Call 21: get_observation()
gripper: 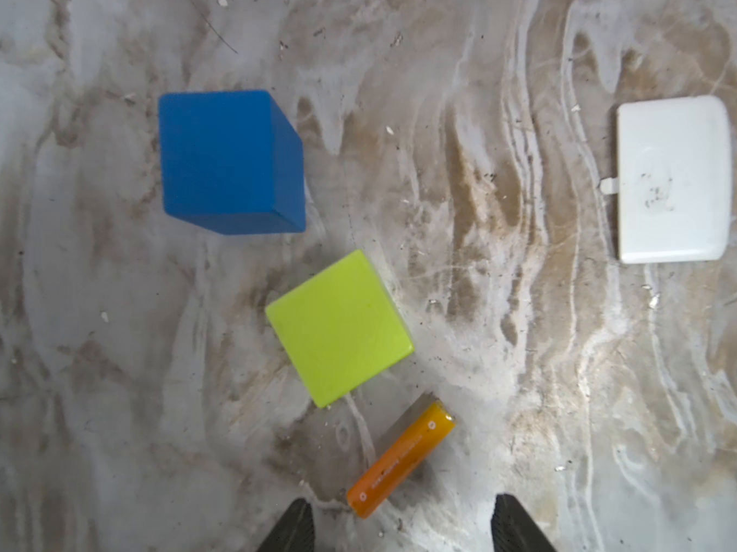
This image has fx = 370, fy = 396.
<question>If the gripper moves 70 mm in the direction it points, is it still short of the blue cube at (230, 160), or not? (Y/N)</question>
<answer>N</answer>
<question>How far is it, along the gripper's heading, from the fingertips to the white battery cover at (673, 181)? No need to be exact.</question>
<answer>59 mm</answer>
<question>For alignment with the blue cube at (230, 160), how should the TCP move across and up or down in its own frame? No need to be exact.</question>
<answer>left 43 mm; up 77 mm</answer>
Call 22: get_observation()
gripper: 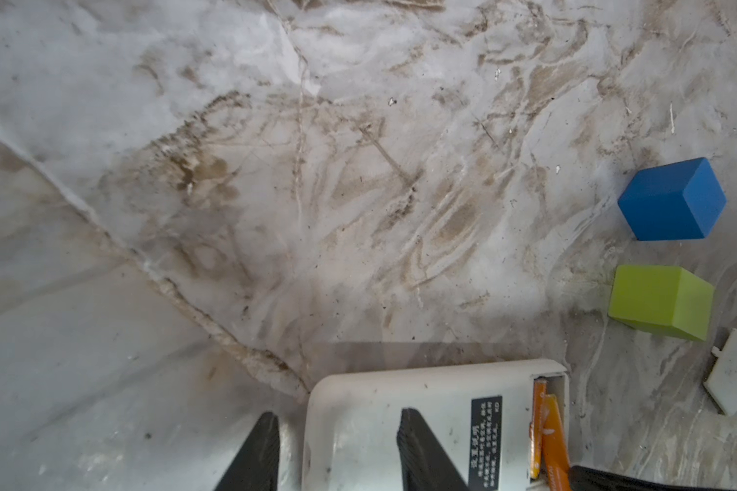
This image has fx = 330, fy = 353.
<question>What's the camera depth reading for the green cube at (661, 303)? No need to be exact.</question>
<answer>171 mm</answer>
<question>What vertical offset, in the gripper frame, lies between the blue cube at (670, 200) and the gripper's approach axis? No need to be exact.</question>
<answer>up 29 mm</answer>
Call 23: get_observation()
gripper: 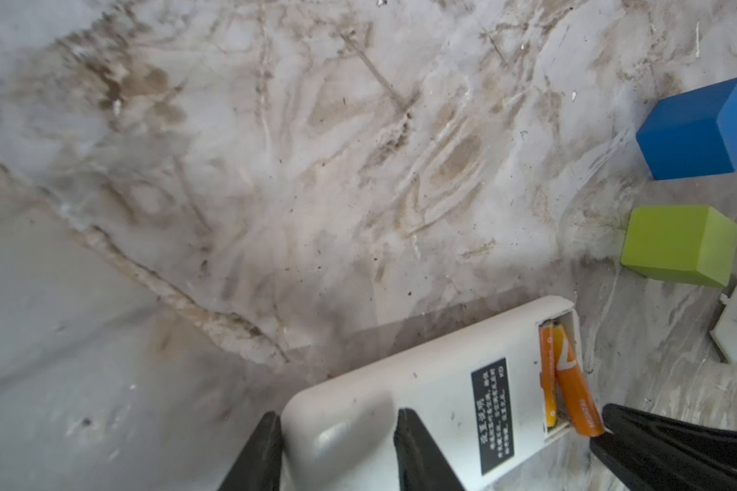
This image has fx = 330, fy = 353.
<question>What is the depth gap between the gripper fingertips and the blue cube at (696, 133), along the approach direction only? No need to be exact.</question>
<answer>97 mm</answer>
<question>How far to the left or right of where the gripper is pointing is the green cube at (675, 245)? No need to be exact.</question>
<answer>right 160 mm</answer>
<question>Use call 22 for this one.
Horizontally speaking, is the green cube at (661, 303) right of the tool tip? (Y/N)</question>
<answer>Y</answer>
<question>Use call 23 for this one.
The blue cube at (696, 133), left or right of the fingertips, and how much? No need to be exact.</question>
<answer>right 169 mm</answer>
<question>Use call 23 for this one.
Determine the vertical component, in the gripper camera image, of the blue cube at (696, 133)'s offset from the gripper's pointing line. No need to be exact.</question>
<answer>up 61 mm</answer>
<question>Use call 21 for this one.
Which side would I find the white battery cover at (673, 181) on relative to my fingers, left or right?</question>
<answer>right</answer>
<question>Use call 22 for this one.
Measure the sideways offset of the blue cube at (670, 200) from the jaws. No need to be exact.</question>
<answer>right 177 mm</answer>
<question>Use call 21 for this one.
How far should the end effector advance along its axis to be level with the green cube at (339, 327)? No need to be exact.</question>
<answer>24 mm</answer>
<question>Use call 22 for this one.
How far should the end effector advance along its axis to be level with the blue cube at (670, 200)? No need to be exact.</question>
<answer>102 mm</answer>
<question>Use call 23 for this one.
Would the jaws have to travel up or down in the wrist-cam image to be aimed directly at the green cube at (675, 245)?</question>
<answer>up</answer>
